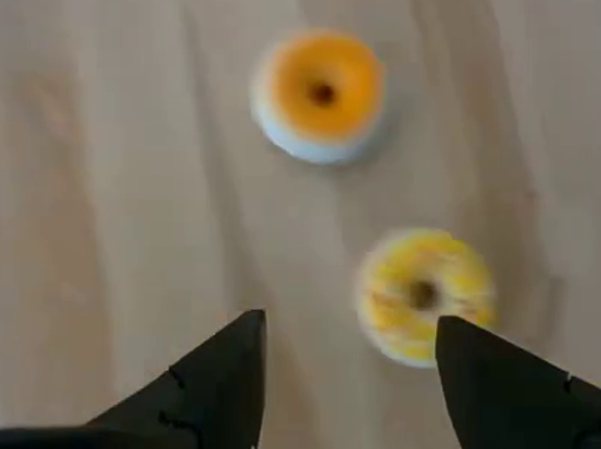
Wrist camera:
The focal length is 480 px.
Does nudging the orange mini donut at (318,92) on its right side, as the camera sees it, move it farther or closer, relative to the yellow mini donut at (423,282)?
Answer:
Farther
If a laser pointer held at the yellow mini donut at (423,282) put its dot on the orange mini donut at (318,92), in which direction across the image was it shining, right or left?
Answer:
Left
Plotting raw top-origin pixel (x, y) centers on a standard y-up chart, which point sits nearer the chart's top, the yellow mini donut at (423,282) or the orange mini donut at (318,92)?
Answer:
The yellow mini donut
